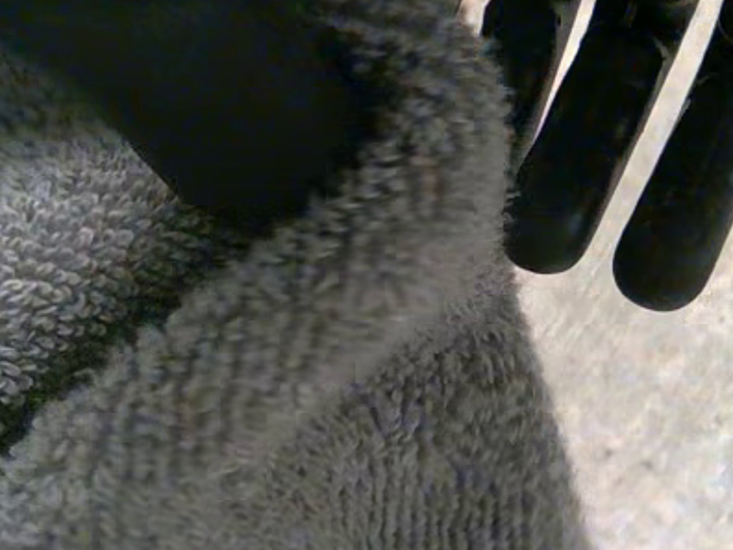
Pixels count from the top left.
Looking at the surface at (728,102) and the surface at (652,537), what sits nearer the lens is the surface at (728,102).
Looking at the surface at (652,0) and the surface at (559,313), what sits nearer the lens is the surface at (652,0).
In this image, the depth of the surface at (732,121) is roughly 12.2 cm.
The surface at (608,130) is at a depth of 14.0 cm.
